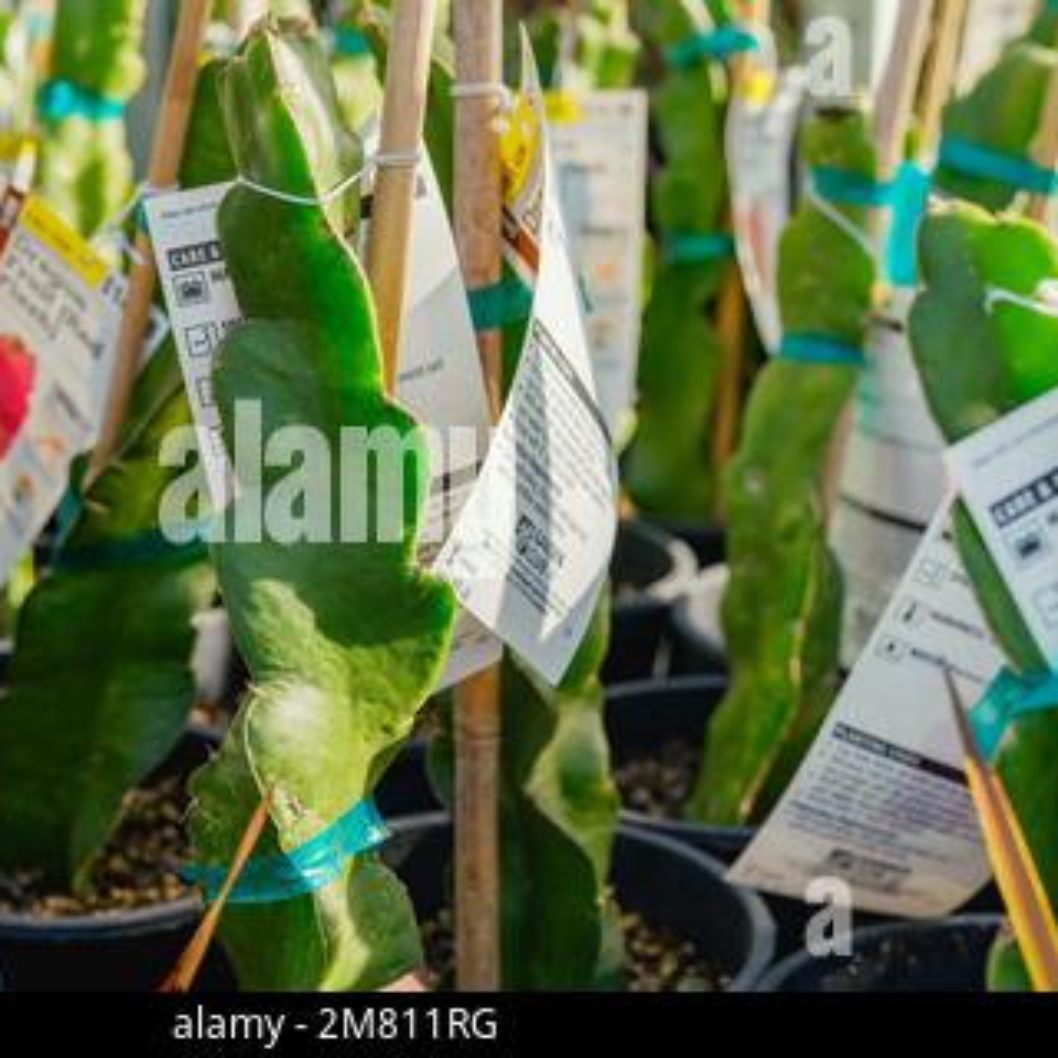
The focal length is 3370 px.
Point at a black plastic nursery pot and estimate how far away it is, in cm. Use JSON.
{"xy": [636, 891], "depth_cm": 142.4}
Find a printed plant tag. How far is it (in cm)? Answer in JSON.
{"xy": [543, 441], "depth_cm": 112.1}
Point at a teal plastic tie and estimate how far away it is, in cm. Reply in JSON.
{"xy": [302, 861], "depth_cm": 105.6}
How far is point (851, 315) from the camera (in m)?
1.422
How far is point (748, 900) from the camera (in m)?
1.358
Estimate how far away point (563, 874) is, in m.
1.274
